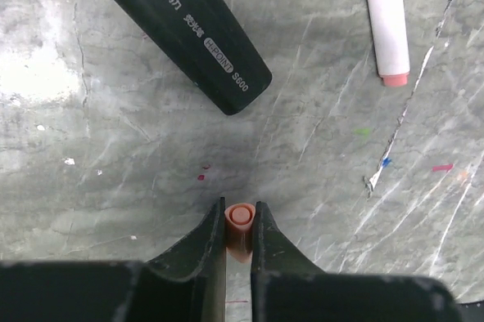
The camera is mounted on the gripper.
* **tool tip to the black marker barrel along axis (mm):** 17
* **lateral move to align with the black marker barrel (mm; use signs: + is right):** -18
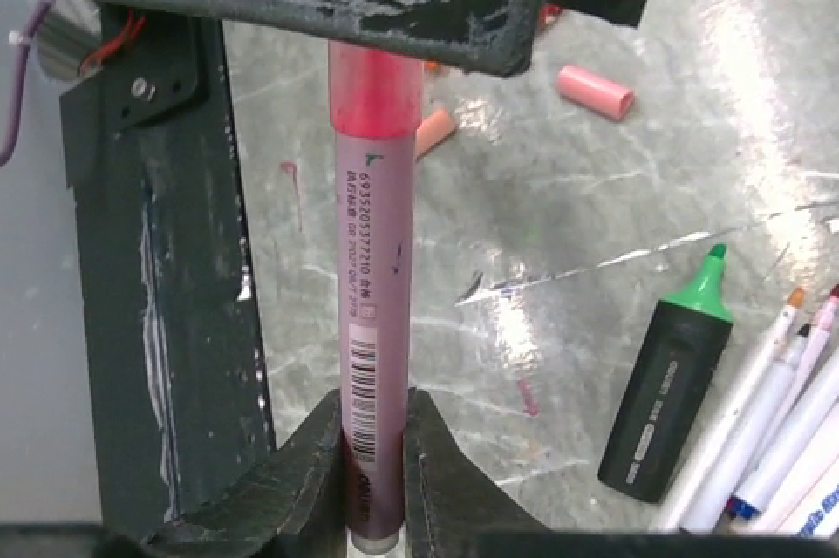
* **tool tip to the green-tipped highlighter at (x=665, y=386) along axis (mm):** 61
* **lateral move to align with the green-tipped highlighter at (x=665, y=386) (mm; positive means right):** 101
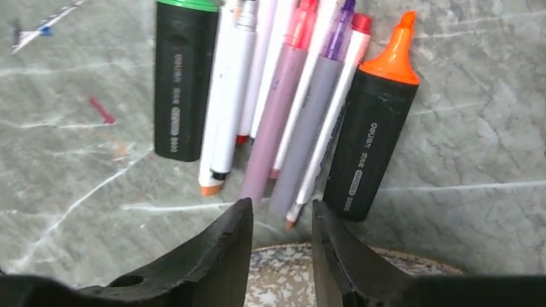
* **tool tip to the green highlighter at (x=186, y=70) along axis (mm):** 61
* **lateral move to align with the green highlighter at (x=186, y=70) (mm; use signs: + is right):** -43
